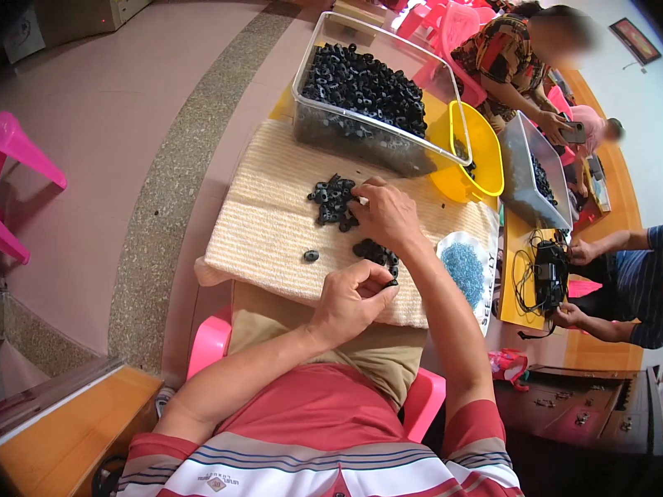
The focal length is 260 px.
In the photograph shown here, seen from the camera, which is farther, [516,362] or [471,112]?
[516,362]

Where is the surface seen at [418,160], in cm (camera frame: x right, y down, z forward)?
(16.1, -16.4, 43.2)

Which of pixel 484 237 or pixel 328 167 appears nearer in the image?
pixel 328 167

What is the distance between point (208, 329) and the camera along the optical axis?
0.34m

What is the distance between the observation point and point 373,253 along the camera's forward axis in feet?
1.41

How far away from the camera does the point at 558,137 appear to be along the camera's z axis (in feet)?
1.88

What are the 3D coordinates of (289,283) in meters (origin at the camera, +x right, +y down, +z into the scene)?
(-0.063, 0.053, 0.381)

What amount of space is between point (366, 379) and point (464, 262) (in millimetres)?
296

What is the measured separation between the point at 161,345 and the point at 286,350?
2.271ft

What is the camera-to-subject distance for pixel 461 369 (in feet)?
1.00

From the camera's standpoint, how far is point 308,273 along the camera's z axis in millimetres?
392

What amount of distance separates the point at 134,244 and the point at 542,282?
4.563 feet

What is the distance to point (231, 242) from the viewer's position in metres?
0.36

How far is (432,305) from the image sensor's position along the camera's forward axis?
1.101 ft

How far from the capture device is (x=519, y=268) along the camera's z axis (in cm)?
59.4

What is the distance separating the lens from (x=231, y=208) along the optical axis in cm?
37.1

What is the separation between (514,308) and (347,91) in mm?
693

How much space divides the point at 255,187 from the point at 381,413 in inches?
15.38

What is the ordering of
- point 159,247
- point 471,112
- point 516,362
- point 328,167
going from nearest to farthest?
1. point 328,167
2. point 471,112
3. point 159,247
4. point 516,362

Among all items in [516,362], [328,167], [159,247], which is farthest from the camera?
[516,362]

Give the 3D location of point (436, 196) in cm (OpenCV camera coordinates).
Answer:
(22.3, -11.1, 50.1)

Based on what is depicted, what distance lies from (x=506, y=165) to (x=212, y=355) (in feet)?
2.71

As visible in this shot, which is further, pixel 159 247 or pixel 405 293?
pixel 159 247
